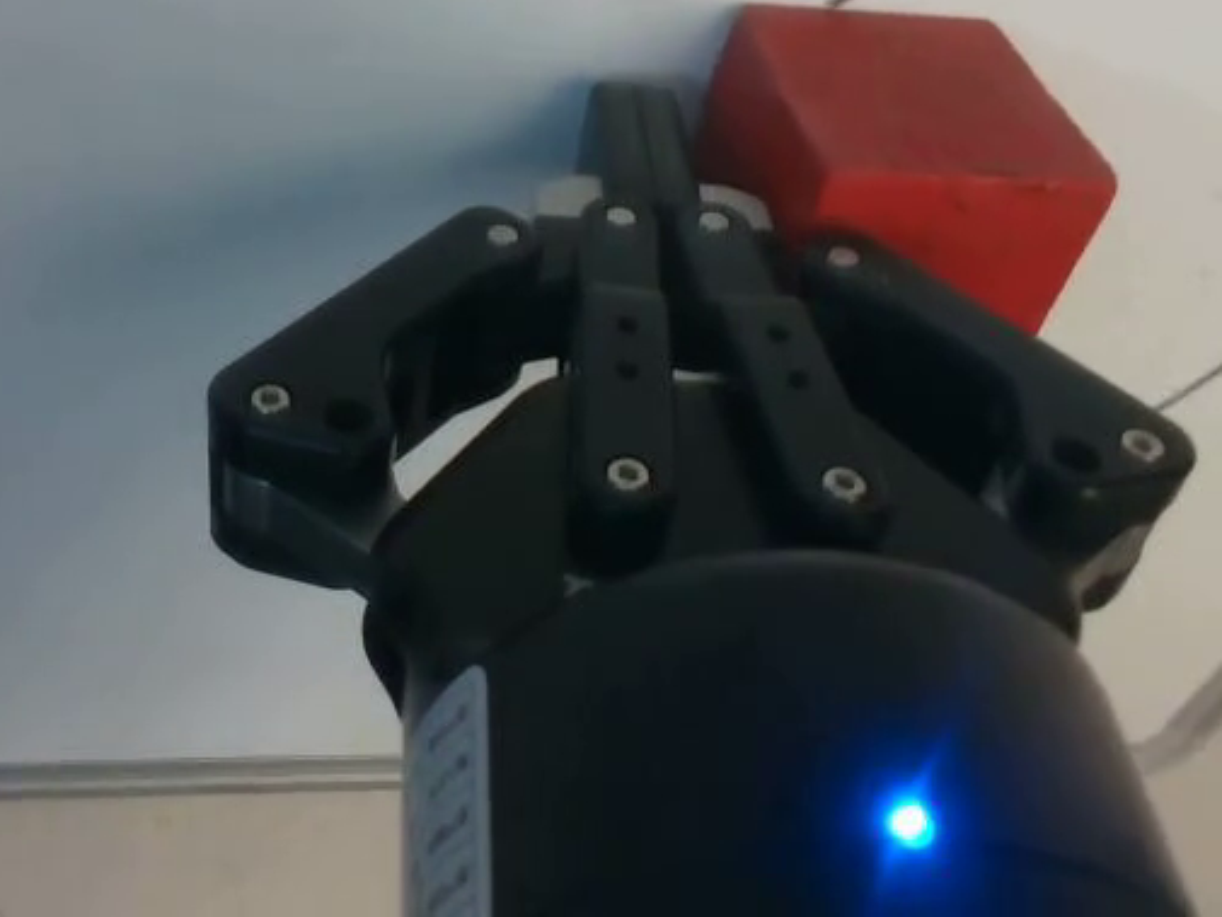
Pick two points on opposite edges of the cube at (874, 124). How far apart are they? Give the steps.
Physical span ≈ 7.1 cm
Edge pixels: (716, 62), (1103, 214)
Apparent span = √((1103 - 716)² + (214 - 62)²) = 416 px
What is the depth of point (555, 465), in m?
0.15
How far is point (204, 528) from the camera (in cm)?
33.5
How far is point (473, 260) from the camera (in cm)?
18.7
